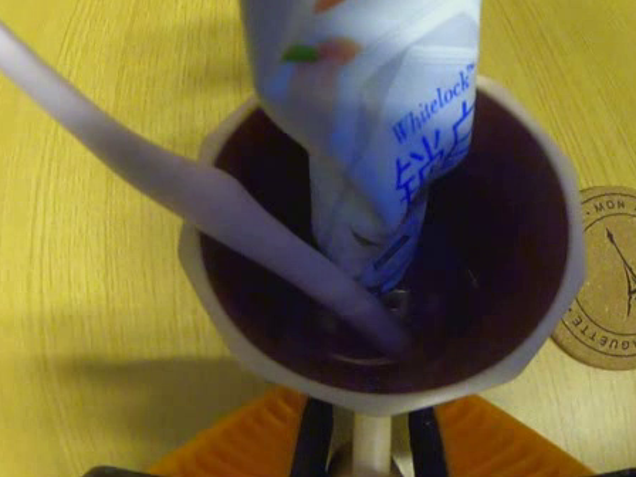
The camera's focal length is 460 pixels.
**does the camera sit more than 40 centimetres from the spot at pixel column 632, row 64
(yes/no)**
no

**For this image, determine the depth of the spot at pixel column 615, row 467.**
The distance from the camera to the spot at pixel column 615, row 467 is 14.9 centimetres.

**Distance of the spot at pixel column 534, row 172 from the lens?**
The spot at pixel column 534, row 172 appears at a camera distance of 9.3 centimetres.

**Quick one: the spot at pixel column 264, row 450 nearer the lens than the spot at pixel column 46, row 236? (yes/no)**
yes

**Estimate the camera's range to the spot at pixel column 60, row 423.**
The spot at pixel column 60, row 423 sits 17.1 centimetres from the camera.

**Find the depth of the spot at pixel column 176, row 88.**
The distance from the camera to the spot at pixel column 176, row 88 is 20.8 centimetres.

